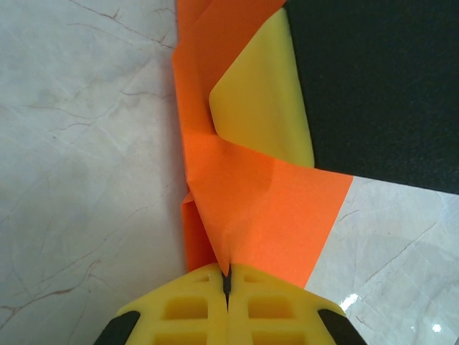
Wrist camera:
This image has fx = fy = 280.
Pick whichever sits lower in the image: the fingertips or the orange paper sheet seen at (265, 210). The fingertips.
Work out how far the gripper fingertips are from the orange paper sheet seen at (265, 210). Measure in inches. About 1.2 inches.
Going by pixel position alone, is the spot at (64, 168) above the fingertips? Yes.
